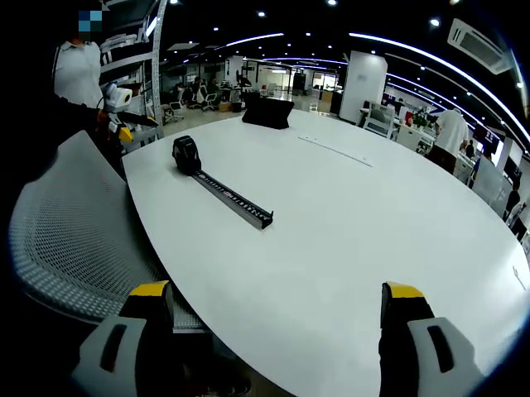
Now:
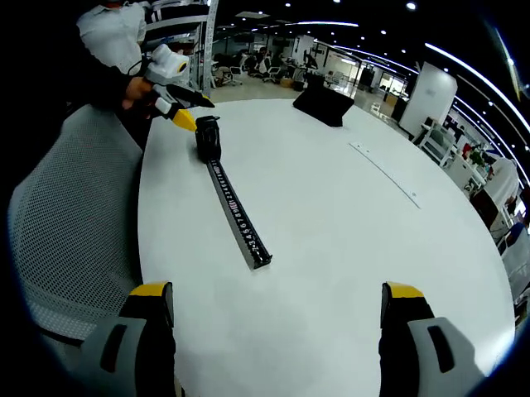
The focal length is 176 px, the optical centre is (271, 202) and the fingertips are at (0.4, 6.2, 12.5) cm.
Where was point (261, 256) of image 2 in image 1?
[264, 217]
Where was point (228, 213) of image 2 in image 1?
[225, 200]
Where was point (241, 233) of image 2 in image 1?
[243, 208]
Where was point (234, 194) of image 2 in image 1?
[225, 187]
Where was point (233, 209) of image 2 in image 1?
[229, 196]
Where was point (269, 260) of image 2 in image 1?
[271, 218]
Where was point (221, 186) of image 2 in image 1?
[211, 185]
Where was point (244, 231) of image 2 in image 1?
[244, 206]
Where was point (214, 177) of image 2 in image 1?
[202, 182]
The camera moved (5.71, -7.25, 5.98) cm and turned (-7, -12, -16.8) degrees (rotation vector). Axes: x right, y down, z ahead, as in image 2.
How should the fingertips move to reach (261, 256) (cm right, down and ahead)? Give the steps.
Match in image 1: (264, 217)
Lens distortion: small
With the camera's turn undone = (264, 217) rotated by (7, 12, 16.8) degrees = (300, 198)
Disparity in y = 198 - 256 = -58 px
Pixels from centre = 198 - 202 = -4 px
Depth = (focal length * move down - pixels from centre * move ahead) / disparity = (176 * (-7.25) - (-4) * 5.98) / (-58) = (-1276 - (-23.92)) / (-58) = -1252.08 / (-58) = 21.6 cm
Right of the camera ≈ -1.3 cm
Down from the camera ≈ 6.9 cm
Offset = (right, down, depth) - fingertips = (-1.3, 6.9, 21.6) - (0.4, 6.2, 12.5) = (-1.7, 0.7, 9.1) cm
Is that point where the fingertips would close? no
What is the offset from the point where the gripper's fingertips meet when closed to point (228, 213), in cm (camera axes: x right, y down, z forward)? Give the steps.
Match in image 1: (225, 200)
Lens distortion: small
With the camera's turn undone = (225, 200) rotated by (7, 12, 16.8) degrees = (268, 171)
Disparity in y = 171 - 213 = -42 px
Pixels from centre = 171 - 202 = -31 px
Depth = (focal length * move down - pixels from centre * move ahead) / disparity = (176 * (-7.25) - (-31) * 5.98) / (-42) = (-1276 - (-185.38)) / (-42) = -1090.62 / (-42) = 26.0 cm
Right of the camera ≈ -6.5 cm
Down from the camera ≈ 1.7 cm
Offset = (right, down, depth) - fingertips = (-6.5, 1.7, 26.0) - (0.4, 6.2, 12.5) = (-6.9, -4.5, 13.5) cm
Is that point where the fingertips would close? no
